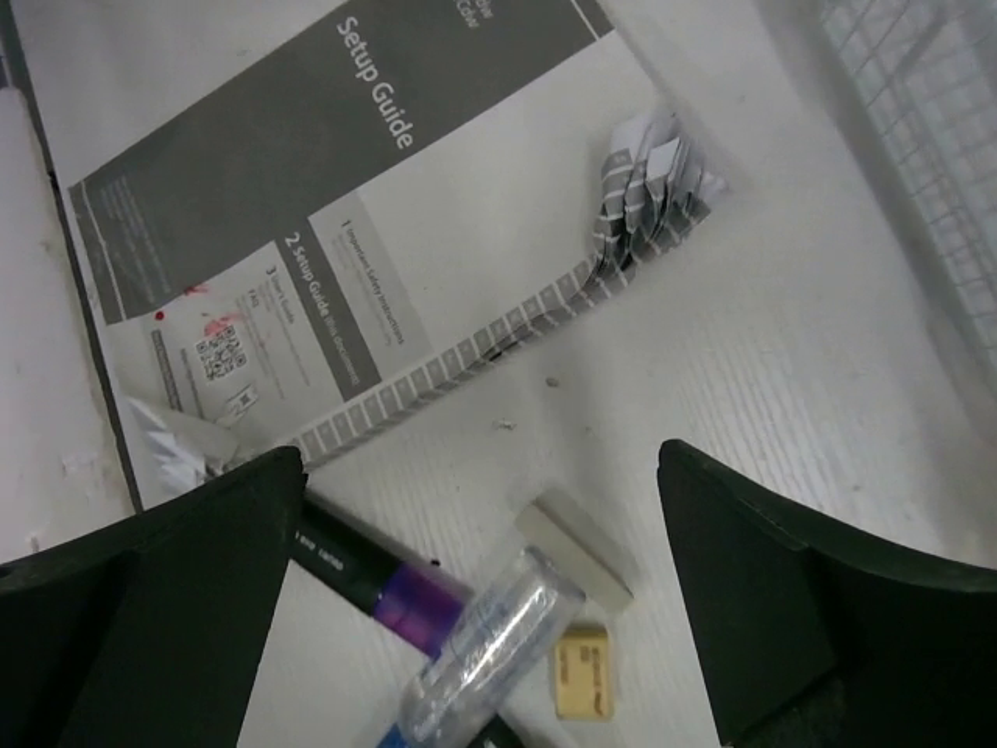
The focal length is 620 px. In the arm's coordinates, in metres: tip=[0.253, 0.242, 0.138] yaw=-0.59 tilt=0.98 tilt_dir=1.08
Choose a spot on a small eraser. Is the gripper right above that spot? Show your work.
Small eraser: at (583, 677)
Spot straight below the gripper: (532, 450)
Gap right in the picture ≈ 0.020 m
Gap up in the picture ≈ -0.089 m
Picture right, in the arm's axes = (cos(yaw), sin(yaw)) = (cos(-0.59), sin(-0.59)) = (0.831, -0.556)
Picture up, in the arm's axes = (-sin(yaw), cos(yaw)) = (0.556, 0.831)
Move = gap right × picture right + gap up × picture up = 0.020 × (0.831, -0.556) + (-0.089) × (0.556, 0.831) = (-0.033, -0.085) m
Goal = tip + move = (0.253, 0.242) + (-0.033, -0.085) = (0.220, 0.157) m
Distance to move = √((-0.033)² + (-0.085)²) = 0.091 m
Lined up (within 0.02 m)? 0.091 ≥ 0.02, so no
